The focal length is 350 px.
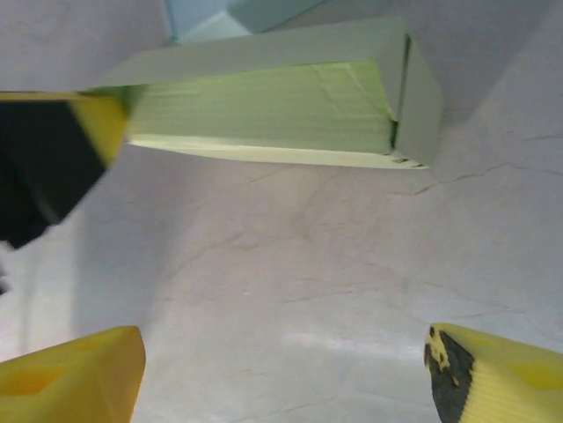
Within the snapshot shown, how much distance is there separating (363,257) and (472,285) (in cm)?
6.8

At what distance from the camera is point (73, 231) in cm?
39.6

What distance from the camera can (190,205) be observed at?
1.019ft

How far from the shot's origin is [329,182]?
248 mm

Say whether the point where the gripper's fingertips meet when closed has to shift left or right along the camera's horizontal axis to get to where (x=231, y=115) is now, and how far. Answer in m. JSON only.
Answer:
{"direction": "left", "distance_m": 0.021}

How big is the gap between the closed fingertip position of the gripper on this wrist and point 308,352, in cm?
19.0

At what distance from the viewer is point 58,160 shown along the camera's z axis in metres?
0.151

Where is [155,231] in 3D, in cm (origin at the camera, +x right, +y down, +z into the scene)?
(-11.8, 1.8, 33.4)

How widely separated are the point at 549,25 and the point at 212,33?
0.206m

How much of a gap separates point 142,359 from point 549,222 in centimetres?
21.4

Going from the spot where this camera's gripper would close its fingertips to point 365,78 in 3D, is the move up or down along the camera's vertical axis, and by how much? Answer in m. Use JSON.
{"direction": "up", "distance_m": 0.078}

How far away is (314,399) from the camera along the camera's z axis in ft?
0.877

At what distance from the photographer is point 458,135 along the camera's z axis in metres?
0.207

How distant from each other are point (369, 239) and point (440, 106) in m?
0.094

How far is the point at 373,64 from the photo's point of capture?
0.348 ft

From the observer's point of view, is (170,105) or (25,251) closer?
(170,105)

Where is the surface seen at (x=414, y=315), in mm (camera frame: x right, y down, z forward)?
(91, 68, 227)

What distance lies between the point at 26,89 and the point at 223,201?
0.321 metres

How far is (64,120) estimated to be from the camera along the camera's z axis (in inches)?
5.87

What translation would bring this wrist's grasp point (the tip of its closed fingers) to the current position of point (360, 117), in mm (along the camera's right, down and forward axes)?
(27, -68, 26)

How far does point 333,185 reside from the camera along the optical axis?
0.247 metres

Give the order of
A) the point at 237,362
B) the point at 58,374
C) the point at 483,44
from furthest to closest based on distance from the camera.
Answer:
the point at 237,362 > the point at 483,44 > the point at 58,374

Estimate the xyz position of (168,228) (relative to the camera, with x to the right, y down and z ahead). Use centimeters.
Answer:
(-10.3, 1.5, 32.6)

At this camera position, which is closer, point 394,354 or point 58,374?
point 58,374

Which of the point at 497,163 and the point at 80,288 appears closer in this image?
the point at 497,163

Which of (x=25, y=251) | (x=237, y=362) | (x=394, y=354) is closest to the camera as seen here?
(x=394, y=354)

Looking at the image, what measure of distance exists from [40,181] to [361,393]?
0.789 feet
